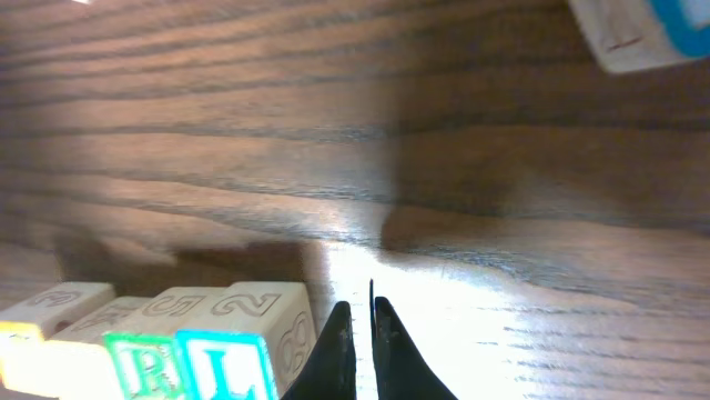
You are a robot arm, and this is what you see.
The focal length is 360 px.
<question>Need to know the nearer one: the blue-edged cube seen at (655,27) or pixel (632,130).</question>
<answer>The blue-edged cube seen at (655,27).</answer>
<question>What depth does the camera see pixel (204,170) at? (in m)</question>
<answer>0.124 meters.</answer>
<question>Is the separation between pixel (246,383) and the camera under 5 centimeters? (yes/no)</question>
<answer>No.</answer>
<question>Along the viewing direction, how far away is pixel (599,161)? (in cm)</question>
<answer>8.9 centimeters.</answer>
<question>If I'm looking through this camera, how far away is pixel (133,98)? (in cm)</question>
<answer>12.5 centimeters.</answer>
